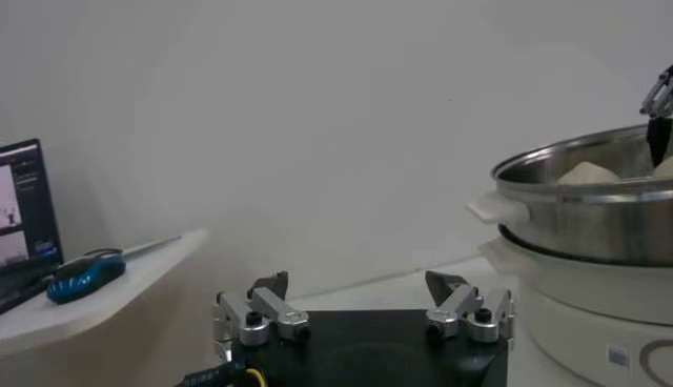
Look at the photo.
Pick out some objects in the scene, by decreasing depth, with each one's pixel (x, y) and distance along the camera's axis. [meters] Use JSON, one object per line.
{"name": "black laptop", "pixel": [31, 249], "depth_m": 0.618}
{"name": "blue computer mouse", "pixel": [80, 278], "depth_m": 0.400}
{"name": "white electric cooker", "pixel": [609, 325], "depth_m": 0.316}
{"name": "stainless steel steamer pot", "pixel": [628, 222], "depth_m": 0.276}

